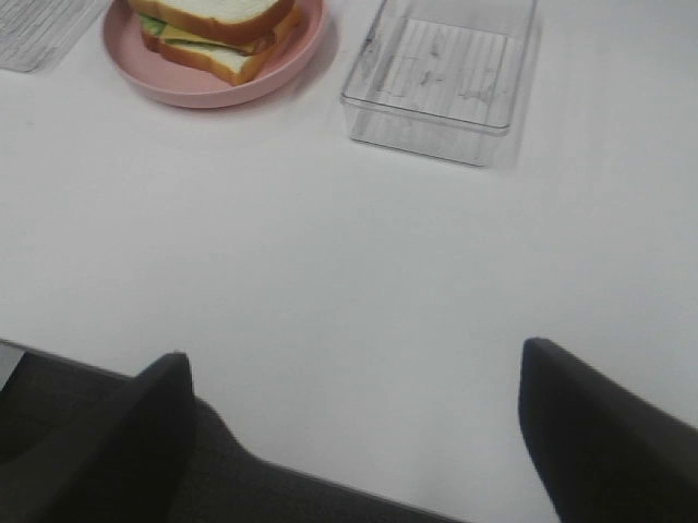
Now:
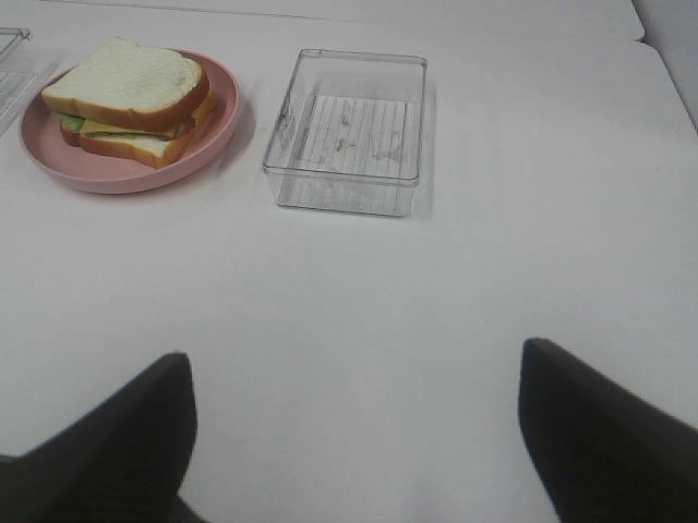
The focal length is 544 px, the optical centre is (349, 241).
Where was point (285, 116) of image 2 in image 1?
[371, 40]
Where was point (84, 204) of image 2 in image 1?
[158, 114]
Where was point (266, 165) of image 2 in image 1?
[344, 94]
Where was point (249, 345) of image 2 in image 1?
[305, 283]
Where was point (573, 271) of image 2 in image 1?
[666, 252]
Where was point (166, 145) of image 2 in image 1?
[244, 60]
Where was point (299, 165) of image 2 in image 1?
[378, 97]
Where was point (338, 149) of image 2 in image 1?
[423, 83]
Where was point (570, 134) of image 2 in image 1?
[692, 93]
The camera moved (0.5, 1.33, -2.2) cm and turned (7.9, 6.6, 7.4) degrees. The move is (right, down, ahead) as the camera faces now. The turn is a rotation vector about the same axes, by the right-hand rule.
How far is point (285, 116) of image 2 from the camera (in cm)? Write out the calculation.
Same point in image 1: (371, 40)
Lens distortion: small
With the camera's turn undone = (371, 40) rotated by (-7.9, -6.6, -7.4) degrees = (288, 124)
Disparity in y = 124 - 116 = 8 px, too small to triangulate
Depth ≈ 51.7 cm
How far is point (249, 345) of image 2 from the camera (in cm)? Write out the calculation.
Same point in image 1: (305, 283)
Lens distortion: small
With the camera's turn undone = (305, 283) rotated by (-7.9, -6.6, -7.4) degrees = (250, 371)
Disparity in y = 371 - 345 = 26 px
Pixels from centre = 371 - 241 = 130 px
Depth = (focal length * move down - pixels from centre * move ahead) / disparity = (544 * 1.33 - 130 * (-2.2)) / 26 = (723.52 - (-286)) / 26 = 1009.52 / 26 = 38.8 cm
